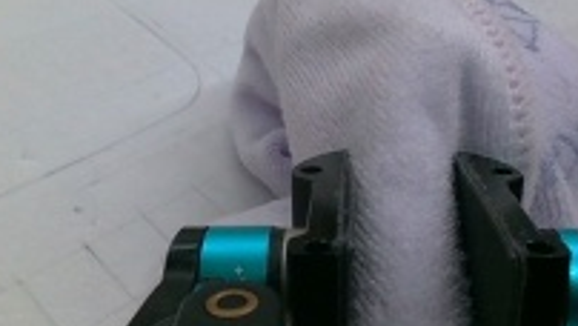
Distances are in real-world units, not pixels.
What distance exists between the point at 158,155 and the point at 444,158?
11.9 centimetres

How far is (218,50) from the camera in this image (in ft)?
0.880

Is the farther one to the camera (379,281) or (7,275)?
(7,275)

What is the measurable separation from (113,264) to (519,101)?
118 mm

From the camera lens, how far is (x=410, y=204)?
0.109 meters

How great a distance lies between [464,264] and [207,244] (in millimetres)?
43

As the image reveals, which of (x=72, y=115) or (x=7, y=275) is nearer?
(x=7, y=275)

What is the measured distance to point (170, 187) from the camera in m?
0.205

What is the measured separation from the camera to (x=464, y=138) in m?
0.134

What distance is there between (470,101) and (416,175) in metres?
0.032

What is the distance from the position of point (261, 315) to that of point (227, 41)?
8.57 inches

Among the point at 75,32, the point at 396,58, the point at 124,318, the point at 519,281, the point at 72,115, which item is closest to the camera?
the point at 519,281

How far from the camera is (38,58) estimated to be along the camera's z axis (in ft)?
0.810

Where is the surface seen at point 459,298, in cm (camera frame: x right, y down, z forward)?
(2.7, 2.2, 9.7)

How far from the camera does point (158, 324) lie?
78mm

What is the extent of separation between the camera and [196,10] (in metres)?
0.291

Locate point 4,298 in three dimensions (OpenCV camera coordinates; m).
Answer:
(-0.074, 0.036, 0.168)

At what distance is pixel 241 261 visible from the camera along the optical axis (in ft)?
0.283

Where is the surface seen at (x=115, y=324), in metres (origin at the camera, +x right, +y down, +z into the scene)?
(-0.045, 0.042, 0.166)

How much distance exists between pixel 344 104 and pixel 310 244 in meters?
0.064

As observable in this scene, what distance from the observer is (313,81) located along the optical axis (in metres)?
0.154

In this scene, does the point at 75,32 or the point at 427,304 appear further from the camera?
the point at 75,32

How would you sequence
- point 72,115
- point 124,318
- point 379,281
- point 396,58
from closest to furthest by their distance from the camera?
point 379,281 → point 396,58 → point 124,318 → point 72,115
